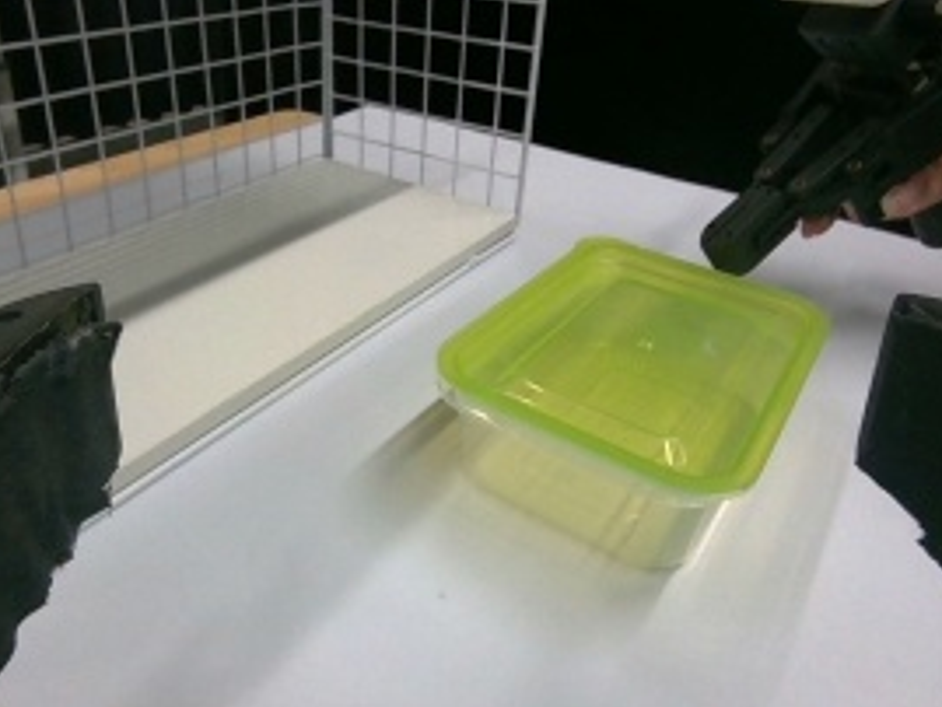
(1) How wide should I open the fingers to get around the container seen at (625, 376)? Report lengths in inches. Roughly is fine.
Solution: Approximately 5 in
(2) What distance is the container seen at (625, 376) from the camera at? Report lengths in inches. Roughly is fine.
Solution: Approximately 13 in
